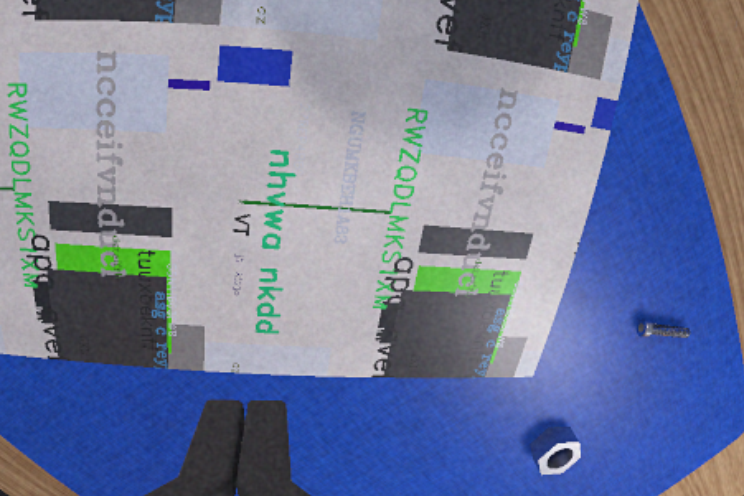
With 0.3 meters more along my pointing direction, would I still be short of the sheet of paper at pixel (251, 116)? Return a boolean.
False
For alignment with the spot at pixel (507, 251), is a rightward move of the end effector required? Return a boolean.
True
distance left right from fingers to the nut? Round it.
Right by 0.15 meters
